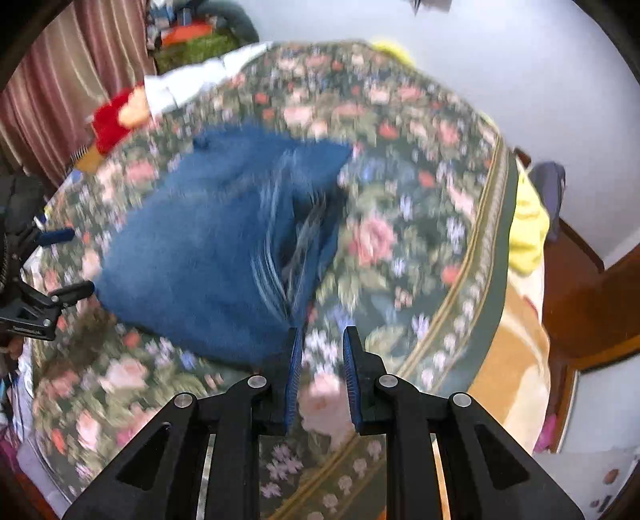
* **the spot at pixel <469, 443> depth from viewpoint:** 1.8 inches
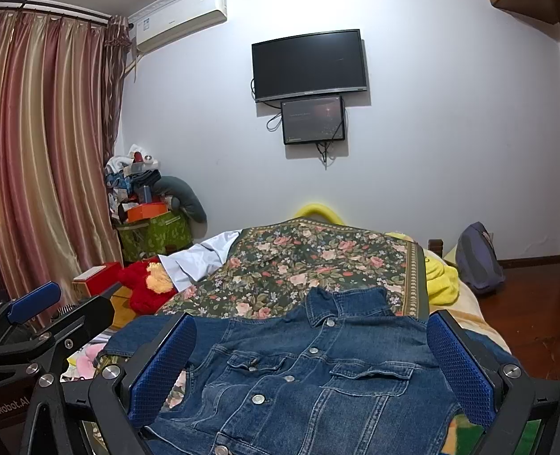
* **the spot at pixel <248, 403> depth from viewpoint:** 12.2 inches
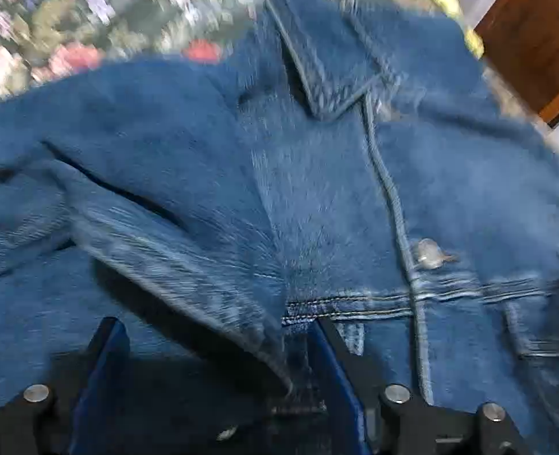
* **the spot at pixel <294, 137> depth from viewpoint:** 7.7 inches
